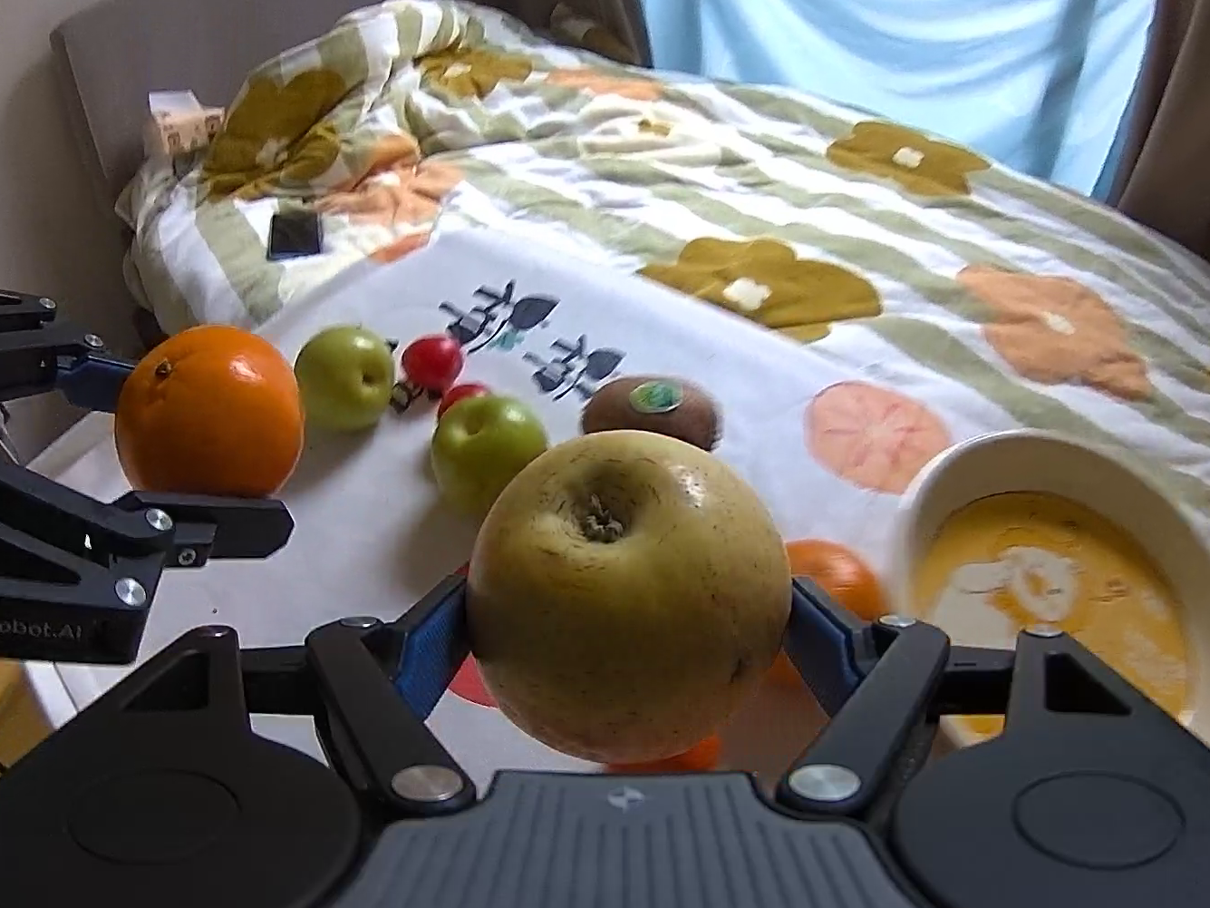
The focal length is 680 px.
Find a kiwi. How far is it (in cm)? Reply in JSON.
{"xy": [671, 407], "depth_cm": 30.1}
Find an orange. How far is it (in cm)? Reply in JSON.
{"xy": [208, 415], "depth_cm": 14.3}
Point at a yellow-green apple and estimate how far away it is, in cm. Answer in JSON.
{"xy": [343, 366], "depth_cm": 31.1}
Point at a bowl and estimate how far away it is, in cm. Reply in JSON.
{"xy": [1019, 461], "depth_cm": 29.5}
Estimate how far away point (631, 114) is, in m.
1.088
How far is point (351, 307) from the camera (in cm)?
41.4
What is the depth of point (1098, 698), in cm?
6.6
